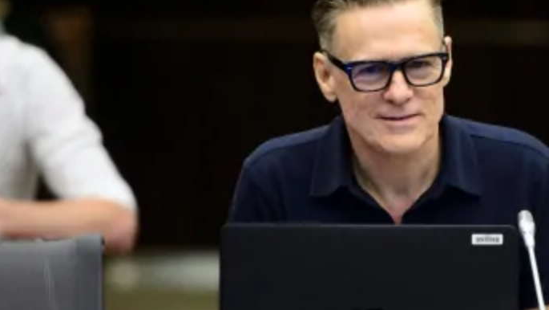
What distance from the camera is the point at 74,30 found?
2036 cm

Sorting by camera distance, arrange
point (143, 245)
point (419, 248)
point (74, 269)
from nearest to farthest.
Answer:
1. point (419, 248)
2. point (74, 269)
3. point (143, 245)

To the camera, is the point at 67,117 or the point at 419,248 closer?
the point at 419,248

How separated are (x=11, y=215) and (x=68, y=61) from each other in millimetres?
9798

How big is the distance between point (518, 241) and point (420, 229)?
2.17 ft

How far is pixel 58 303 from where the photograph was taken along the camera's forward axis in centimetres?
768

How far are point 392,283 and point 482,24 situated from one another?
52.6ft

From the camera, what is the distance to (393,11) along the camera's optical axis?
704 cm

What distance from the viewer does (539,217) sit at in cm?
732

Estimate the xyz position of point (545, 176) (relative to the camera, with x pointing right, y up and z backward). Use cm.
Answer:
(43, -3, -732)

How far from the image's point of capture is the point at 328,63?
7220 millimetres

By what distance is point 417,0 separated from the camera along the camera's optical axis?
23.2ft

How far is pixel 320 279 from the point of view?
621 centimetres

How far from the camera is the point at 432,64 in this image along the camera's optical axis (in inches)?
275

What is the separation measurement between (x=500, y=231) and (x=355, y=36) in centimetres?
88

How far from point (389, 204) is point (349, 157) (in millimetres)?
99

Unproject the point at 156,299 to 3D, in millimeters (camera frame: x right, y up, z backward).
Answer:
(-475, -580, -18780)

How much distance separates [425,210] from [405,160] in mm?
87

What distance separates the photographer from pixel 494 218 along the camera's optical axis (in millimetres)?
7306

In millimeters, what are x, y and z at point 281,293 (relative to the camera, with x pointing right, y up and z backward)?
(10, -184, -6215)

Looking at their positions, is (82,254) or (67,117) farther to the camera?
(67,117)

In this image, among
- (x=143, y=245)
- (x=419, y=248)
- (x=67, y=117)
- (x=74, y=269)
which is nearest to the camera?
(x=419, y=248)
